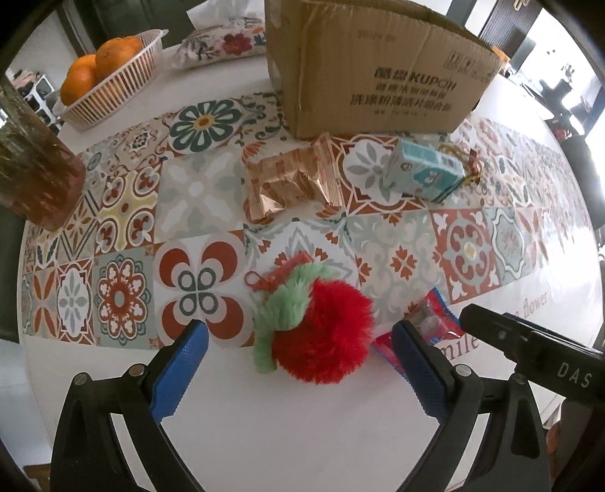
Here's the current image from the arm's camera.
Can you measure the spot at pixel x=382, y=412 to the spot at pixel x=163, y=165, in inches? 13.5 in.
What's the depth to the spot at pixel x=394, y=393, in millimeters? 174 mm.
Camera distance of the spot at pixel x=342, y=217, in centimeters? 21.0 cm.
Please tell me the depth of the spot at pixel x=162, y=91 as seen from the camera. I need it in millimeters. 251 mm.
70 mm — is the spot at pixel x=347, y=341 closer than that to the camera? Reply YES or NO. NO.
